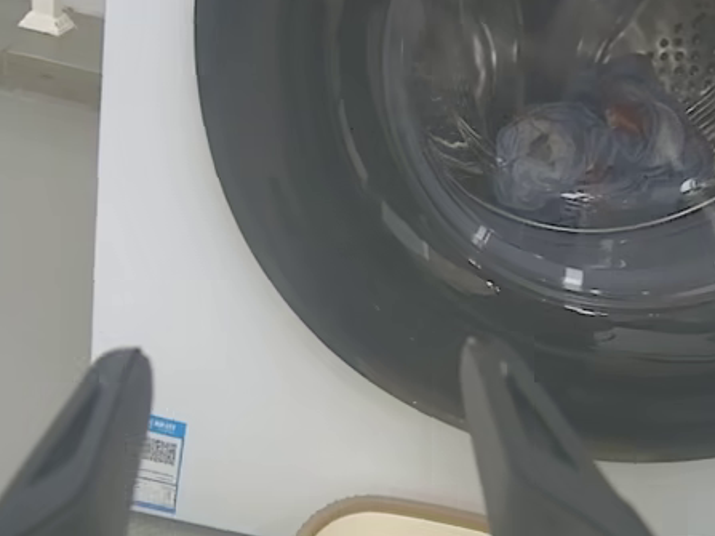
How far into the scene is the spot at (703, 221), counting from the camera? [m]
0.510 meters
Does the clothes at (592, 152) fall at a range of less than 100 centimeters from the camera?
Yes
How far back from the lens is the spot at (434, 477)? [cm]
57.1 centimeters
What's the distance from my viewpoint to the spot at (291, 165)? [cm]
41.5 centimeters
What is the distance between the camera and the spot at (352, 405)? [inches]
21.2 inches
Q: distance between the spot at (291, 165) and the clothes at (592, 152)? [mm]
243 millimeters
